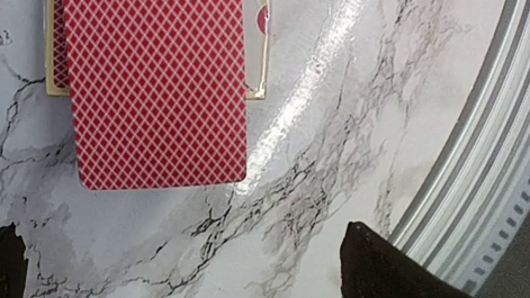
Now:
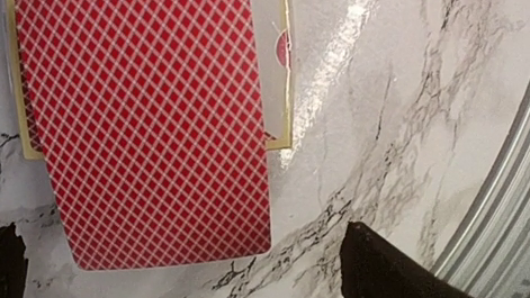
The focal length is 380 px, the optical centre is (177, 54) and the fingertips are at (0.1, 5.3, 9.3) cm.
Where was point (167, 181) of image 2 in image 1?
[162, 117]
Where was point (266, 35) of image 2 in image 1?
[250, 7]
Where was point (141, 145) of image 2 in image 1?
[144, 86]
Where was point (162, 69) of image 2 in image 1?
[167, 27]
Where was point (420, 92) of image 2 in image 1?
[375, 73]
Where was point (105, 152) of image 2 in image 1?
[116, 89]
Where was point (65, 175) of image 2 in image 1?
[81, 108]
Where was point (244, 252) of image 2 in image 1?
[224, 179]
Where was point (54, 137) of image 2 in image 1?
[76, 75]
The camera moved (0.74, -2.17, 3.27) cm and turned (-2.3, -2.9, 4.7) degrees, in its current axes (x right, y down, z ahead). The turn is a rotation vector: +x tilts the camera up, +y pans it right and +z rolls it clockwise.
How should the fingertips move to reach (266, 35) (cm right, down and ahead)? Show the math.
Same point in image 1: (250, 7)
Lens distortion: small
Without the rotation = (250, 7) rotated by (2.3, 2.9, -4.7) degrees = (266, -16)
Shift in y = -16 - 35 = -51 px
Pixels from centre = -16 - 54 = -70 px
Depth = (focal length · move down - pixels from centre · move ahead) / shift = (380 · (-2.17) - (-70) · 3.27) / (-51) = (-824.6 - (-228.9)) / (-51) = -595.7 / (-51) = 11.7 cm
Right of the camera = (x - centre x) · depth / focal length = (266 - 177) · 11.7 / 380 = 2.7 cm
Down from the camera = (y - centre y) · depth / focal length = (35 - 54) · 11.7 / 380 = -0.6 cm
Offset = (right, down, depth) - fingertips = (2.7, -0.6, 11.7) - (0.1, 5.3, 9.3) = (2.6, -5.9, 2.4) cm
Between the fingers? no
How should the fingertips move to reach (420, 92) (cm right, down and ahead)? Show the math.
Same point in image 1: (375, 73)
Lens distortion: too large to triangulate
Depth by eye ≈ 13.6 cm
Right of the camera ≈ 10.1 cm
Down from the camera ≈ 1.6 cm
Offset = (right, down, depth) - fingertips = (10.1, 1.6, 13.6) - (0.1, 5.3, 9.3) = (10.0, -3.7, 4.3) cm
Between the fingers? no
